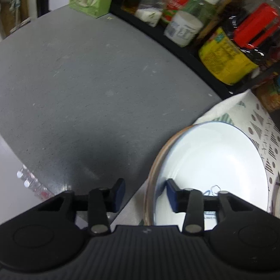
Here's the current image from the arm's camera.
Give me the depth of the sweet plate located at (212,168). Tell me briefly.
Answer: Around 0.198m.
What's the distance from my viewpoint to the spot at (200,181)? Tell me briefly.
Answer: Roughly 0.189m from the viewpoint.
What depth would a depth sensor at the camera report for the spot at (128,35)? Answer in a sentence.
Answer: The depth is 0.251m.
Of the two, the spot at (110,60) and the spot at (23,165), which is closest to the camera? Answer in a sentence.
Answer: That's the spot at (23,165).
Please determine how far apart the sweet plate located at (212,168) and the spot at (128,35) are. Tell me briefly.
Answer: approx 0.266m
